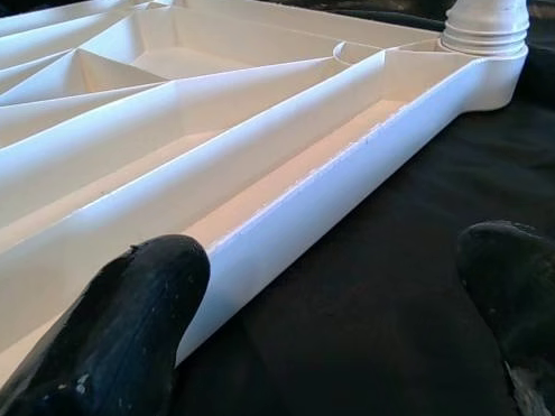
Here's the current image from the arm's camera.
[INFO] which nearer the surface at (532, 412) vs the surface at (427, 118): surface at (532, 412)
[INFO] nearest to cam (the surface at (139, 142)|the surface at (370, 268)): surface at (370, 268)
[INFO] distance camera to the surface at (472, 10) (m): 0.245
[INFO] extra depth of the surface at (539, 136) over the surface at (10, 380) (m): 0.174
